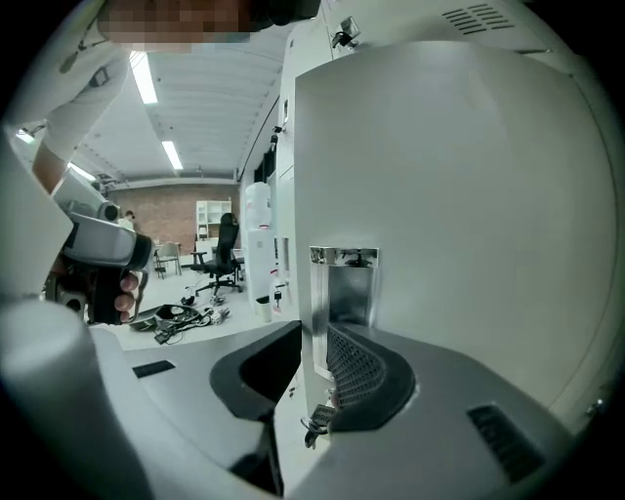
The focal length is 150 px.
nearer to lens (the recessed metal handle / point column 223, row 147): The recessed metal handle.
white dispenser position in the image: column 256, row 235
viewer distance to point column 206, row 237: 3.72 m.
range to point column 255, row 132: 2.20 m.
